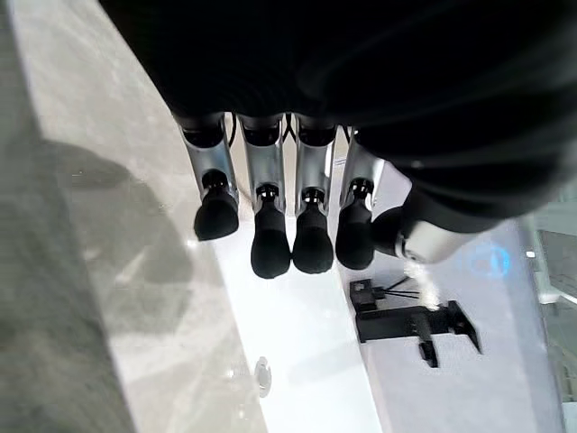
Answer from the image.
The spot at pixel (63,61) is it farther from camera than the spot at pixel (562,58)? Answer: Yes.
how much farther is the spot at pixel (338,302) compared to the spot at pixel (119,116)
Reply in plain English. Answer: 11.8 inches, approximately.
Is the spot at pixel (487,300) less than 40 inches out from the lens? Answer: Yes.
